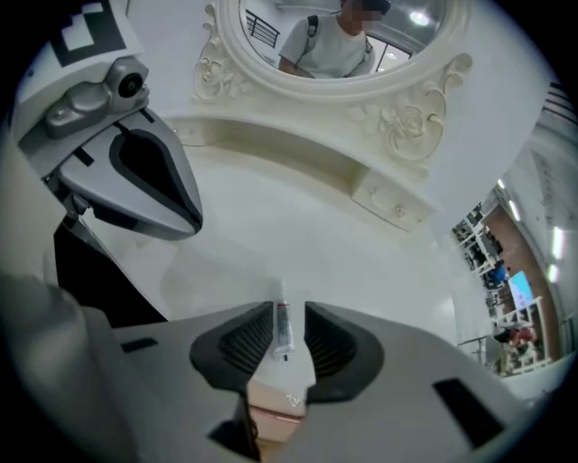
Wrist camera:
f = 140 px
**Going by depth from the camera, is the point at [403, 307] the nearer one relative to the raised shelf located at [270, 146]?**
Yes.

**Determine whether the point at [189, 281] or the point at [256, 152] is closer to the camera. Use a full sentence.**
The nearer to the camera, of the point at [189, 281] and the point at [256, 152], is the point at [189, 281].

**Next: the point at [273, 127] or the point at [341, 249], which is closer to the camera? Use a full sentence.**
From the camera's viewpoint, the closer of the point at [273, 127] and the point at [341, 249] is the point at [341, 249].

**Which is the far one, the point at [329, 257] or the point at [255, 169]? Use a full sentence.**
Ranking the point at [329, 257] and the point at [255, 169] by depth, the farther comes out as the point at [255, 169].

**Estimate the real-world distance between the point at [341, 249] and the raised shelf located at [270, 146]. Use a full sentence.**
The straight-line distance between the point at [341, 249] and the raised shelf located at [270, 146] is 32 cm.

